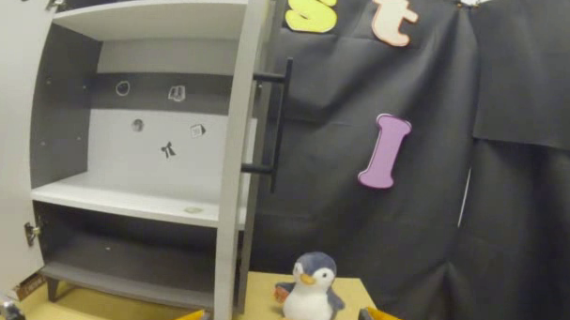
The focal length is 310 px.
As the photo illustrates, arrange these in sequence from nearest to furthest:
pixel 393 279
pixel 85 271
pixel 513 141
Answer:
pixel 85 271 → pixel 513 141 → pixel 393 279

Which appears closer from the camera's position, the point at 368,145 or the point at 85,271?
the point at 85,271

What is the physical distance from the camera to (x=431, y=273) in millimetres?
1027

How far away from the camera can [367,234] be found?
1007 mm

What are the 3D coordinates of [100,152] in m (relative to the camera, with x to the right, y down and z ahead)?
(-0.477, -0.038, 0.677)

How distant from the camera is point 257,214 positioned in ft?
3.201

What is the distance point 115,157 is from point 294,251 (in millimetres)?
677

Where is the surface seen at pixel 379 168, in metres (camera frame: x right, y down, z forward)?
(0.324, 0.027, 0.989)

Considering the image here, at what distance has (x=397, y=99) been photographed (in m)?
0.967

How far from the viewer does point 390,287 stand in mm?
1030

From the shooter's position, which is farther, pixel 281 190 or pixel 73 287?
pixel 281 190

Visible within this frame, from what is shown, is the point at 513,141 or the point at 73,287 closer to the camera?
the point at 73,287

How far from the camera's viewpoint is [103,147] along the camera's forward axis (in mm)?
676

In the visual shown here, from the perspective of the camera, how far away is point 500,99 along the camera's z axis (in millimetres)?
859

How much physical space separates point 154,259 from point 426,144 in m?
0.967

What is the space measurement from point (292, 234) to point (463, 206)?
2.232 ft

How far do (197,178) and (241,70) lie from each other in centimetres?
50.0

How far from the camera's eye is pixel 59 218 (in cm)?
56.4

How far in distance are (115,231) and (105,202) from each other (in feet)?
0.947

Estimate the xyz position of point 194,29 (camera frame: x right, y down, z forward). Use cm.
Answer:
(-19.8, -34.2, 60.0)

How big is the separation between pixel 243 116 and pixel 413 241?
1.002 metres

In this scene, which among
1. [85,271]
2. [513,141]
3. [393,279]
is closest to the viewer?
[85,271]

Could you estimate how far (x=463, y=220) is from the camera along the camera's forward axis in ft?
3.260
